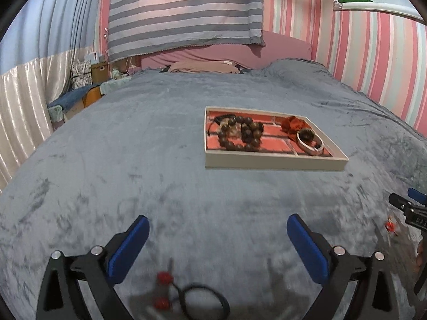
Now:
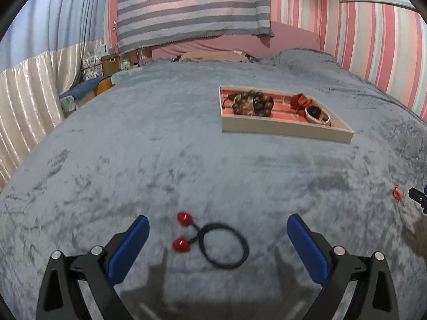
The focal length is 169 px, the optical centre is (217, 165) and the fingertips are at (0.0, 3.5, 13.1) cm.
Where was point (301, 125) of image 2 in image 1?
[291, 157]
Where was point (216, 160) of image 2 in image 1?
[198, 207]
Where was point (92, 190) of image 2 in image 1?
[73, 236]
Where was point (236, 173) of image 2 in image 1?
[219, 224]
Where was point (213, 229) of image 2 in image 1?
[194, 289]
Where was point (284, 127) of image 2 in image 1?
[273, 162]
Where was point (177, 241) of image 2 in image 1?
[158, 301]
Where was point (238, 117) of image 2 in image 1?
[223, 153]
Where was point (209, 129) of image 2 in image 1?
[193, 164]
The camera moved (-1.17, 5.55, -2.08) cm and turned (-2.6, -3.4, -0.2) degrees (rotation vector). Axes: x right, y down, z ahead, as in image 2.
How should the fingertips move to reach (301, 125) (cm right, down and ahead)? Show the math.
In image 1: (291, 157)
Lens distortion: too large to triangulate
Estimated depth ≈ 30.2 cm
Right of the camera ≈ 16.8 cm
Down from the camera ≈ -8.2 cm
Offset = (right, down, depth) - fingertips = (16.8, -8.2, 30.2) - (0.0, 3.5, 13.1) = (16.8, -11.7, 17.1) cm
Between the fingers? no
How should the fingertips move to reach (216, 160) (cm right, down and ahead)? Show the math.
In image 1: (198, 207)
Lens distortion: small
Without the rotation = (198, 207) rotated by (2.6, 3.4, 0.2) degrees = (208, 199)
Parallax in y = 199 - 160 = 39 px
Pixels from centre = 199 - 165 = 34 px
Depth = (focal length · move down - pixels from centre · move ahead) / parallax = (169 · 5.55 - 34 · (-2.08)) / 39 = (937.95 - (-70.72)) / 39 = 1008.67 / 39 = 25.9 cm
Right of the camera = (x - centre x) · depth / focal length = (216 - 217) · 25.9 / 169 = -0.2 cm
Down from the camera = (y - centre y) · depth / focal length = (160 - 165) · 25.9 / 169 = -0.8 cm
Offset = (right, down, depth) - fingertips = (-0.2, -0.8, 25.9) - (0.0, 3.5, 13.1) = (-0.2, -4.3, 12.8) cm
Between the fingers? no
